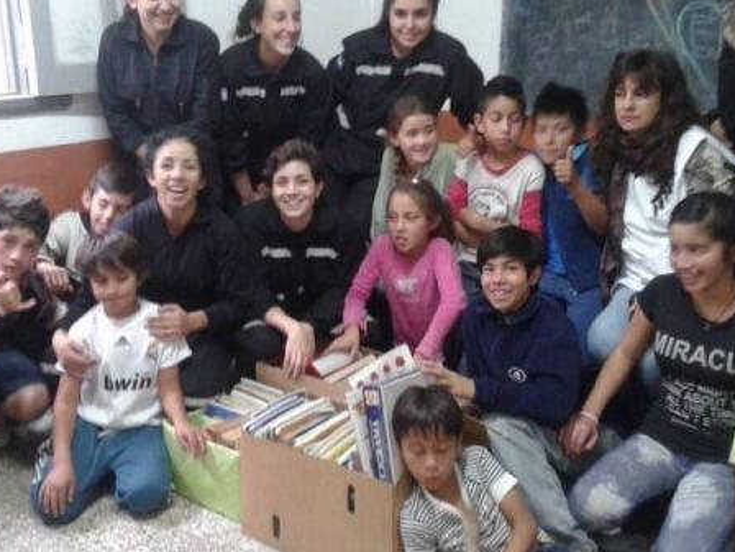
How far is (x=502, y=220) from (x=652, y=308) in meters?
0.66

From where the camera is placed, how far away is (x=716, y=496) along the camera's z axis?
1.75 m

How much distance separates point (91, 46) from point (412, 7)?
1051 mm

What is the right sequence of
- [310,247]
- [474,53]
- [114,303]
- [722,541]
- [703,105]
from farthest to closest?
1. [474,53]
2. [703,105]
3. [310,247]
4. [114,303]
5. [722,541]

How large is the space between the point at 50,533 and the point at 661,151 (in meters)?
1.75

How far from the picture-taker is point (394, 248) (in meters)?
2.44

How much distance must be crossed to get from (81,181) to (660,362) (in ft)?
6.34

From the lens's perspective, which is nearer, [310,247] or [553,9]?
[310,247]

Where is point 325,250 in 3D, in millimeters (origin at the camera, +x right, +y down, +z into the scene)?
(-124, -75, 2574)

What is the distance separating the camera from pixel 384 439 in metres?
1.68

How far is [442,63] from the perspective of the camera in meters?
2.83

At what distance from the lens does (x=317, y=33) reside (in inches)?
145

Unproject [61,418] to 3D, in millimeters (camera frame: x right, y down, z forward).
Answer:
(-737, 342, 2077)

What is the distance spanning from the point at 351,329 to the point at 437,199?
428 mm

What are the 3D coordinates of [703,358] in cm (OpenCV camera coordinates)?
(71, 18, 184)

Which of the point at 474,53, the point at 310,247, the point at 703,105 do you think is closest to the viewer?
the point at 310,247

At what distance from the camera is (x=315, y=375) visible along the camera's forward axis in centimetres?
225

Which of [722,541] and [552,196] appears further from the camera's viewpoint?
[552,196]

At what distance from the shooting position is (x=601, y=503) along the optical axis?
184 cm

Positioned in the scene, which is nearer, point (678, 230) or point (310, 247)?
point (678, 230)

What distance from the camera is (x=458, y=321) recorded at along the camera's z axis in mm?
2325

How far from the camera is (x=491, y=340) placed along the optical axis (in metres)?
1.99

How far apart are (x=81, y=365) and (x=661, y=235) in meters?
1.48
